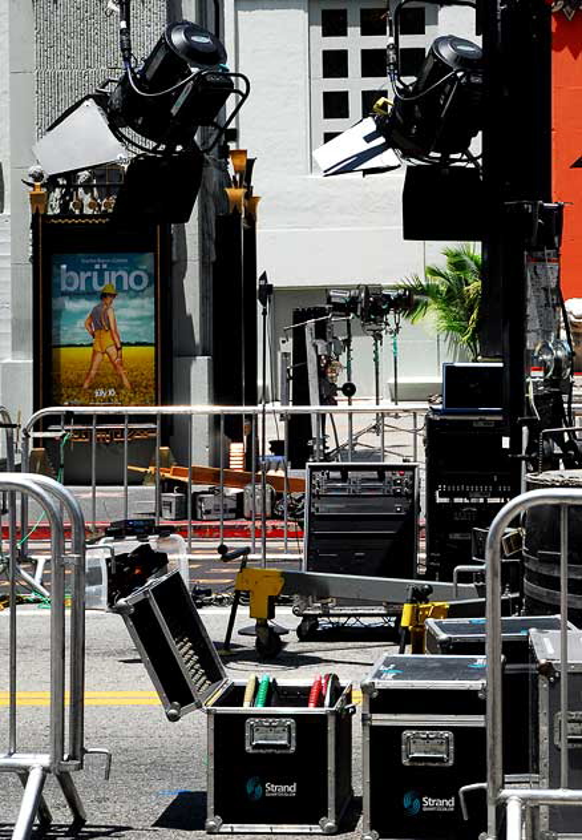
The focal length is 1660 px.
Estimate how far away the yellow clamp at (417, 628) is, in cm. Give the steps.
Edge pixels: (423, 602), (423, 653)
Real size ≈ 26.5 cm
Apparent size = 653 − 602 = 51 px
Distance = focal length × real size ÷ apparent size = 1660 × 26.5 ÷ 51 = 862.5 cm
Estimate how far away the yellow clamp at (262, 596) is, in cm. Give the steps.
Edge pixels: (259, 567), (259, 620)
Real size ≈ 31.5 cm
Apparent size = 620 − 567 = 53 px
Distance = focal length × real size ÷ apparent size = 1660 × 31.5 ÷ 53 = 986.6 cm
